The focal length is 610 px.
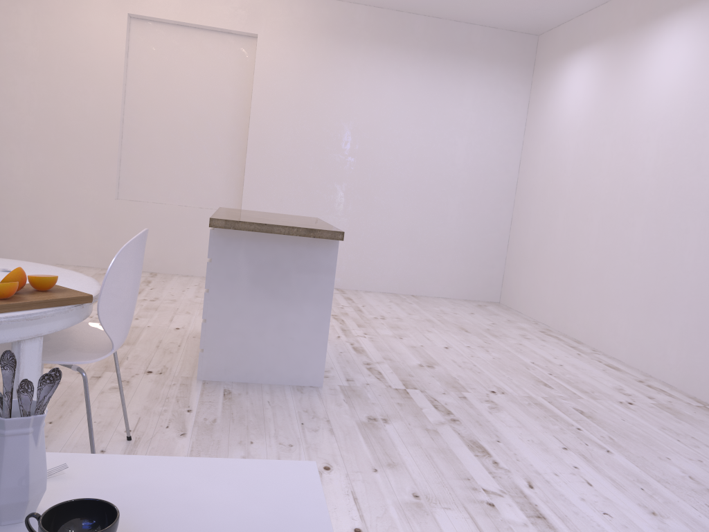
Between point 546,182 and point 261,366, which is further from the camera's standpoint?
point 546,182

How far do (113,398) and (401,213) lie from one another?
4.31 meters

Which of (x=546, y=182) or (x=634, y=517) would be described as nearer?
(x=634, y=517)

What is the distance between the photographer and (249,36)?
6.21 meters

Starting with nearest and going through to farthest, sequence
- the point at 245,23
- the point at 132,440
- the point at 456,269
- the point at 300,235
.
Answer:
the point at 132,440, the point at 300,235, the point at 245,23, the point at 456,269

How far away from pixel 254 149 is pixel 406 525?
4859 mm

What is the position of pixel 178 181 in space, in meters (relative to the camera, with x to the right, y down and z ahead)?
(-1.80, -0.87, 6.29)

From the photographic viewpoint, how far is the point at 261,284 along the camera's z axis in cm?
313

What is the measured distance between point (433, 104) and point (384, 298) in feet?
6.97

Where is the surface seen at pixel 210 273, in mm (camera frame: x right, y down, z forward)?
(-725, 40, 3082)

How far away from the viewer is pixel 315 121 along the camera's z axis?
6.31 m

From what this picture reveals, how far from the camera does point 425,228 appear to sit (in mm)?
6670

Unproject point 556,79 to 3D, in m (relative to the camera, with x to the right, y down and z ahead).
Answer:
(2.01, -1.86, 6.13)

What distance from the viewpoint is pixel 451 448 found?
104 inches

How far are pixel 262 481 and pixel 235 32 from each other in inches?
236

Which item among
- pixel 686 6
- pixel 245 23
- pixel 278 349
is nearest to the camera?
pixel 278 349

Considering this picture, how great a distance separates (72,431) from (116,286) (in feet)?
2.79

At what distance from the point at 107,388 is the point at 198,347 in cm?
89

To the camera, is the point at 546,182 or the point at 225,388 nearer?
the point at 225,388

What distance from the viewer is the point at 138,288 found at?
2.04m

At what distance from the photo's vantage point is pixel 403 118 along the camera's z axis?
21.2 feet

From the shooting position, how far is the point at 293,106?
20.5ft

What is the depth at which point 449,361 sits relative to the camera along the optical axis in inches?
162
